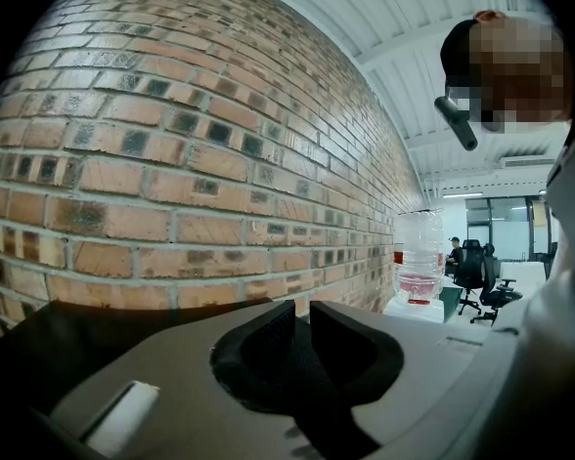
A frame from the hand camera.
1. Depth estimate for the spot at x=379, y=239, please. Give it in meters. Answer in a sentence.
In camera coordinates, the spot at x=379, y=239 has a depth of 0.713 m.
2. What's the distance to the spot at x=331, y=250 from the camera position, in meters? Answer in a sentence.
The spot at x=331, y=250 appears at a camera distance of 0.449 m.
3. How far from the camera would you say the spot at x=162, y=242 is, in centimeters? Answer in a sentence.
The depth of the spot at x=162, y=242 is 19.9 cm.
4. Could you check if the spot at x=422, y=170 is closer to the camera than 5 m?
Yes.
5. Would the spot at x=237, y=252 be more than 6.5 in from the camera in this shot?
Yes.
